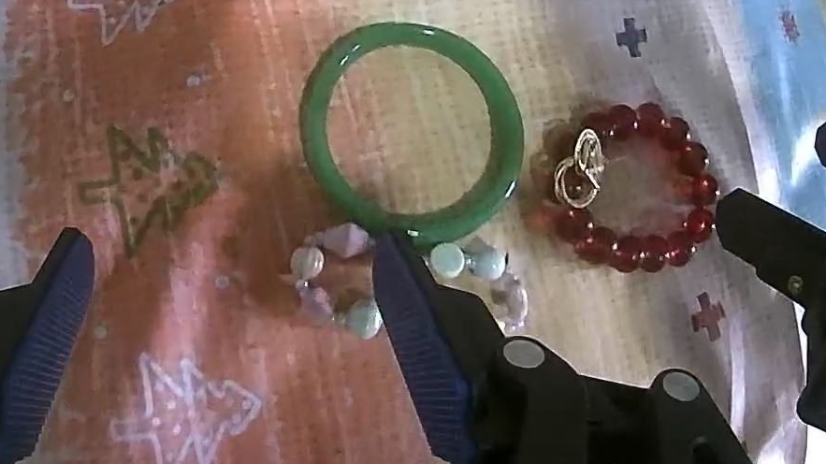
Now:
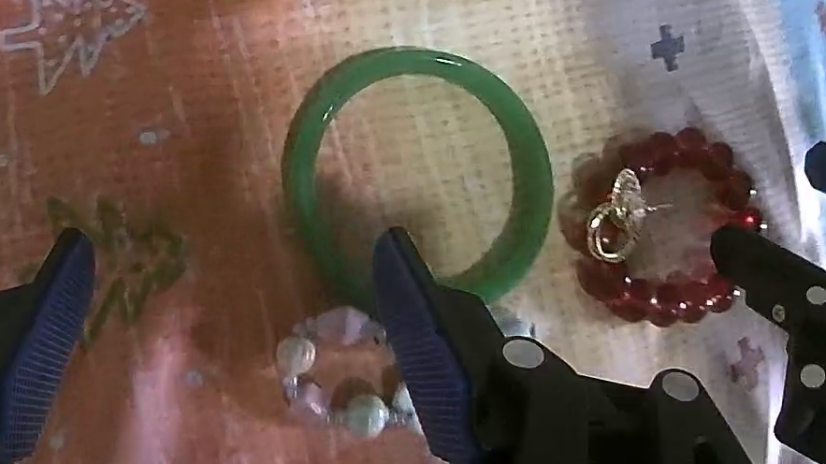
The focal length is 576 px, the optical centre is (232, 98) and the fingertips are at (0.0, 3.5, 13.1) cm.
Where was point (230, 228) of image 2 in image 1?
[256, 159]
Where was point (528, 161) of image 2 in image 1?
[505, 122]
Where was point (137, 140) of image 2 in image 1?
[184, 83]
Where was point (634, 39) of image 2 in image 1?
[601, 28]
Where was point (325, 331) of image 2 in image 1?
[331, 243]
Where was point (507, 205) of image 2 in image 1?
[486, 155]
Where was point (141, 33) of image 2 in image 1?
[189, 0]
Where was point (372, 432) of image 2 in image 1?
[370, 332]
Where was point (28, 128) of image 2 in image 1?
[91, 71]
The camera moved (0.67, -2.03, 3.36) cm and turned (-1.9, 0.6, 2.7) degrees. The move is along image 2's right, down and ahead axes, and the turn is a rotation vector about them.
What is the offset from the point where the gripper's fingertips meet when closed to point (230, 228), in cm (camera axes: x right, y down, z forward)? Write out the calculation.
In image 1: (256, 159)
Lens distortion: small
Corrected for the turn = (256, 159) rotated by (1.9, -0.6, -2.7) degrees = (252, 139)
Parallax in y = 139 - 228 = -89 px
Pixels from centre = 139 - 98 = 41 px
Depth = (focal length * move down - pixels from centre * move ahead) / parallax = (576 * (-2.03) - 41 * 3.36) / (-89) = (-1169.28 - 137.76) / (-89) = -1307.04 / (-89) = 14.7 cm
Right of the camera = (x - centre x) * depth / focal length = (230 - 232) * 14.7 / 576 = -0.1 cm
Down from the camera = (y - centre y) * depth / focal length = (228 - 98) * 14.7 / 576 = 3.3 cm
Offset = (right, down, depth) - fingertips = (-0.1, 3.3, 14.7) - (0.0, 3.5, 13.1) = (-0.1, -0.2, 1.6) cm
Between the fingers? no
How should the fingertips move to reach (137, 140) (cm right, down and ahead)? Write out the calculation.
In image 1: (184, 83)
Lens distortion: small
Corrected for the turn = (184, 83) rotated by (1.9, -0.6, -2.7) degrees = (177, 66)
Parallax in y = 66 - 140 = -74 px
Pixels from centre = 66 - 98 = -32 px
Depth = (focal length * move down - pixels from centre * move ahead) / parallax = (576 * (-2.03) - (-32) * 3.36) / (-74) = (-1169.28 - (-107.52)) / (-74) = -1061.76 / (-74) = 14.3 cm
Right of the camera = (x - centre x) * depth / focal length = (137 - 232) * 14.3 / 576 = -2.4 cm
Down from the camera = (y - centre y) * depth / focal length = (140 - 98) * 14.3 / 576 = 1.0 cm
Offset = (right, down, depth) - fingertips = (-2.4, 1.0, 14.3) - (0.0, 3.5, 13.1) = (-2.4, -2.5, 1.2) cm
Between the fingers? no
